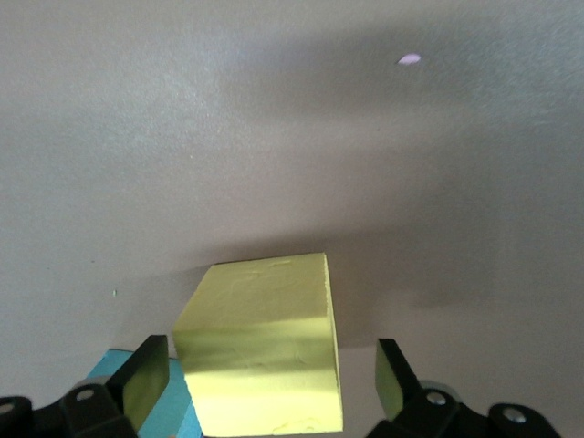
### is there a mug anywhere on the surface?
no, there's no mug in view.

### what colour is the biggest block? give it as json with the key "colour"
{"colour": "yellow"}

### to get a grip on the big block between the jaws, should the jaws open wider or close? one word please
close

### How far into the scene is the yellow block at (265, 365), counting from the camera? Give it in mm. Number only.
142

